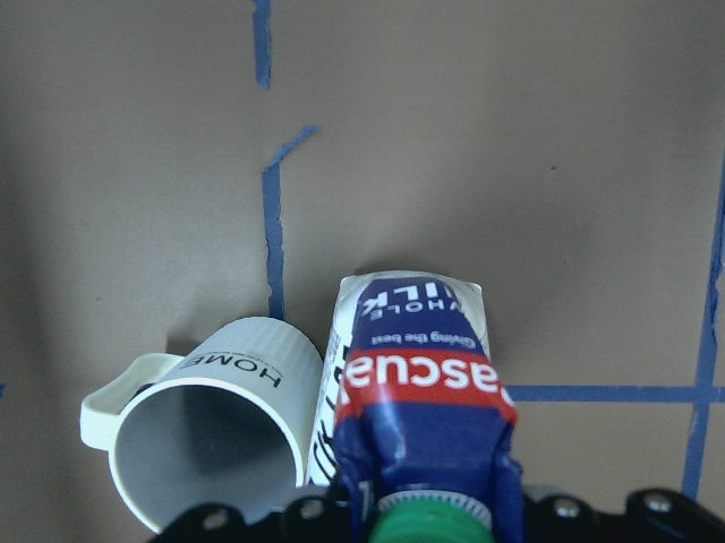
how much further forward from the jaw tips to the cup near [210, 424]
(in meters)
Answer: In the gripper's forward direction, the gap from the tips to the cup near [210, 424] measures 0.131m.
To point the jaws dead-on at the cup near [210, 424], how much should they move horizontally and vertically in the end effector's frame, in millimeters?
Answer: To center the cup near [210, 424] on the tool axis, the gripper moves 99mm left and 43mm down.
